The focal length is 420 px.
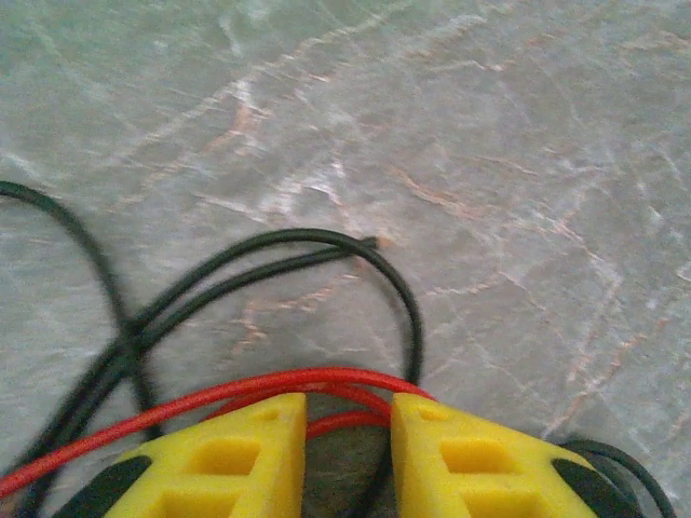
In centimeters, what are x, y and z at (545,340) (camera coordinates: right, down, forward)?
(5.4, 2.4, 11.6)

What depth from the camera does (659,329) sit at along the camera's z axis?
12.4cm

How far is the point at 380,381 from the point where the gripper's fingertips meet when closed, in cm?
1.0

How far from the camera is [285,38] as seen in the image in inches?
4.52

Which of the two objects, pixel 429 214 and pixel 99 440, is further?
pixel 429 214

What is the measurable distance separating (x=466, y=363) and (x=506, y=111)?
0.074m

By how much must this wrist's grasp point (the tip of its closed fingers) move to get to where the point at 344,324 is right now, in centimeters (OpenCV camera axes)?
(-0.2, -1.8, 1.3)

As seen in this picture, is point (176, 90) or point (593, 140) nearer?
point (176, 90)

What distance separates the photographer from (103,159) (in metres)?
0.101

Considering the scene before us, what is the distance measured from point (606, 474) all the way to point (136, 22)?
0.171 meters

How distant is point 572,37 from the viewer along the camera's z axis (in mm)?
134

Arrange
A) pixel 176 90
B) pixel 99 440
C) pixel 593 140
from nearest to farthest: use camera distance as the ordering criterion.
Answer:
1. pixel 99 440
2. pixel 176 90
3. pixel 593 140

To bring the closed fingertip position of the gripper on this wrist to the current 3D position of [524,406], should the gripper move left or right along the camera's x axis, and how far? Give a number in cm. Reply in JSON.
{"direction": "right", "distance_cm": 4.6}

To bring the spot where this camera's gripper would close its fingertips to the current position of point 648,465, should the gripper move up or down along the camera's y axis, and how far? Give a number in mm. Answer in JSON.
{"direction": "down", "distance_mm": 23}

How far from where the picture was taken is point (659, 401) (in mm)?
120

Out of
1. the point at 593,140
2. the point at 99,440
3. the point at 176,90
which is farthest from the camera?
the point at 593,140

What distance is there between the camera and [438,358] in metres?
0.109

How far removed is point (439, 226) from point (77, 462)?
0.102 m

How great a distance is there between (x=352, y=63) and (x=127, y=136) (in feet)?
0.204

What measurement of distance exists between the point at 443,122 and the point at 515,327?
0.061 meters

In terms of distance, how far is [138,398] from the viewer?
0.093m

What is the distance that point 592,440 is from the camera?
0.112 meters

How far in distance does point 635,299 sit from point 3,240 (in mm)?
166

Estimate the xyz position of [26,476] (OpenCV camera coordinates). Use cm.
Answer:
(-6.4, 4.4, 8.3)

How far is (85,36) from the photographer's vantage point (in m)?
0.105

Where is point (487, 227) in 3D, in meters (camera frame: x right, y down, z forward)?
(0.038, -0.008, 0.118)

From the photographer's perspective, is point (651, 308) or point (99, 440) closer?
point (99, 440)
